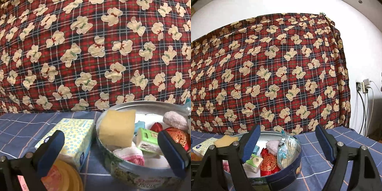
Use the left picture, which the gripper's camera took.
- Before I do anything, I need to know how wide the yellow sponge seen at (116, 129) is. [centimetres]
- around 5.8 cm
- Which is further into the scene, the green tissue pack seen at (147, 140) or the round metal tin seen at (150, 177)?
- the green tissue pack
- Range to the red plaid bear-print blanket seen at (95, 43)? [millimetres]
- around 349 mm
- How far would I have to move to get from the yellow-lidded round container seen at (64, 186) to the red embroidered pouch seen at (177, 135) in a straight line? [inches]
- around 8.9 in
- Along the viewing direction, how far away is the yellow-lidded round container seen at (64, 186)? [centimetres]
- around 10.0 cm
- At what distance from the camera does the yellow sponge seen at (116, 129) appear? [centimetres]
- around 17.3 cm
